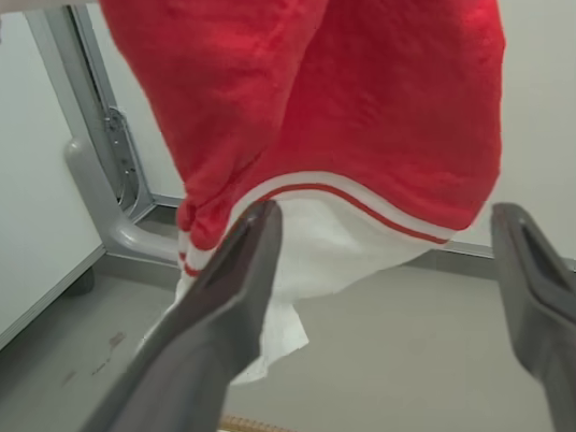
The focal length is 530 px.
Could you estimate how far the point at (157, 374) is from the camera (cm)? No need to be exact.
7 cm
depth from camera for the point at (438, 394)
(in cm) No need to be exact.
63 cm
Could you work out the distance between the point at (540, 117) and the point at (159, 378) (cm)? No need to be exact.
60 cm
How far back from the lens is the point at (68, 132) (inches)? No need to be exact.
29 in
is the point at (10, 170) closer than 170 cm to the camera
yes
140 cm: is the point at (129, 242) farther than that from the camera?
no
